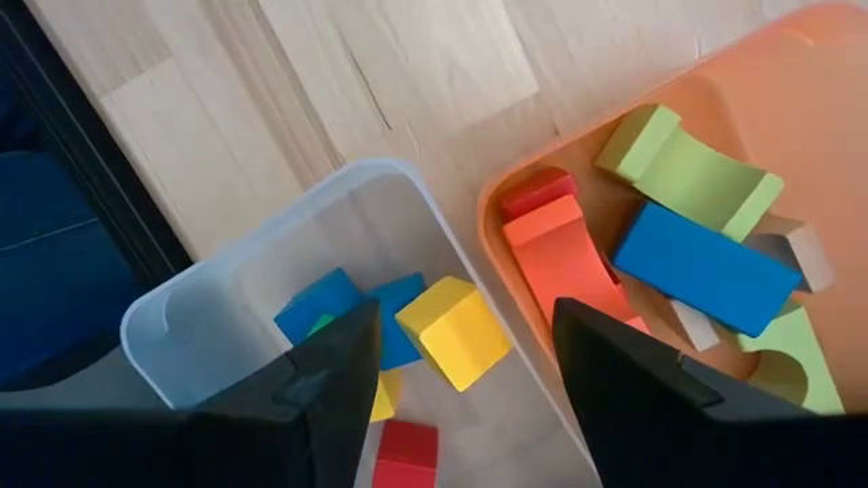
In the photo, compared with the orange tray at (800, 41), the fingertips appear lower.
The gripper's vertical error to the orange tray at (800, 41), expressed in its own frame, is 0.071 metres up.
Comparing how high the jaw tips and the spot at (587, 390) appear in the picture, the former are higher.
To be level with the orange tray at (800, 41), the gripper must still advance 0.108 metres.
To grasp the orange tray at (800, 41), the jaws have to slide right.
